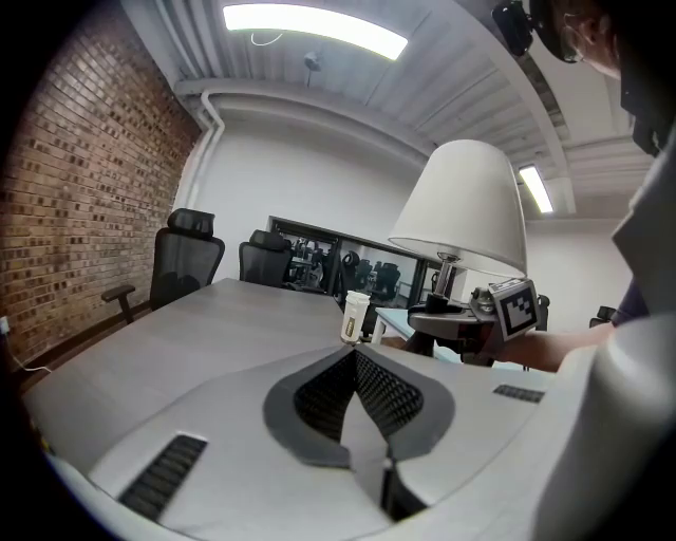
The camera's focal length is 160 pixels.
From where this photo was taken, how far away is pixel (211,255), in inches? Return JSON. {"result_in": 32.3}
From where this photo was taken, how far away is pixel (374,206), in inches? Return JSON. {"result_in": 80.8}
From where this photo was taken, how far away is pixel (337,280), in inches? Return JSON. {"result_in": 90.2}
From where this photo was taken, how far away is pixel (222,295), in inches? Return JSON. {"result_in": 26.4}
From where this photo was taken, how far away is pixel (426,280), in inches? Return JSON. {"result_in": 112.0}
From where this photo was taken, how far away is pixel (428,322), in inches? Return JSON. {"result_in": 8.1}
